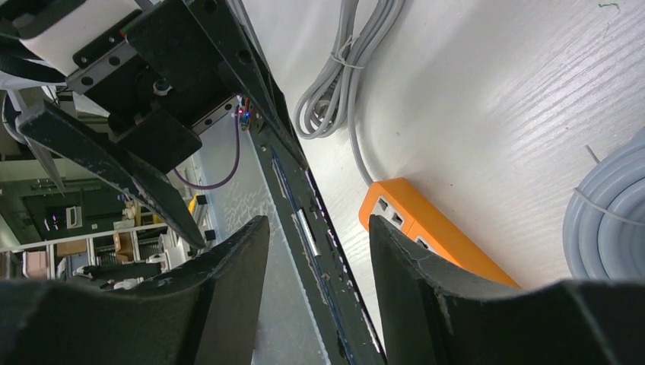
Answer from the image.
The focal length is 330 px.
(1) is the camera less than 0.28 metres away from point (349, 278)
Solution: No.
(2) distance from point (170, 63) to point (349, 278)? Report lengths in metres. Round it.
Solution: About 0.29 metres.
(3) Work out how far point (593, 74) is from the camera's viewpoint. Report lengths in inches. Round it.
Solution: About 7 inches.
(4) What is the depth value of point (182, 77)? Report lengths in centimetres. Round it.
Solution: About 21 centimetres.
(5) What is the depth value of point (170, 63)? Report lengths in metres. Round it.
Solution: About 0.20 metres.
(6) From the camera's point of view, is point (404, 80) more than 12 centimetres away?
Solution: Yes.
